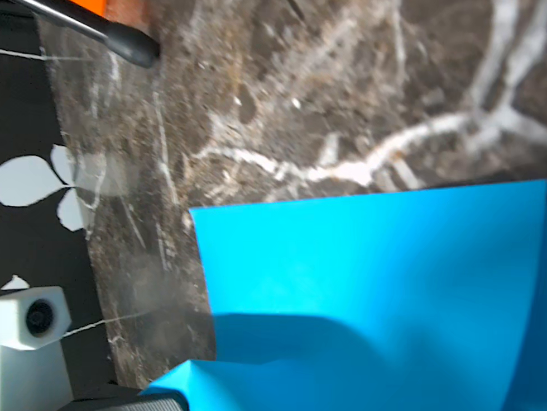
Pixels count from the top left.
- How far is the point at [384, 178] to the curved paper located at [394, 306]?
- About 38 millimeters
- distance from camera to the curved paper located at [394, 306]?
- About 113 millimeters
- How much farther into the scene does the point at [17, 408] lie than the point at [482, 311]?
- About 147 millimeters
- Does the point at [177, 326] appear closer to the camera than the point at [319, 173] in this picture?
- No
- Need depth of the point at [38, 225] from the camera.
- About 693 millimeters
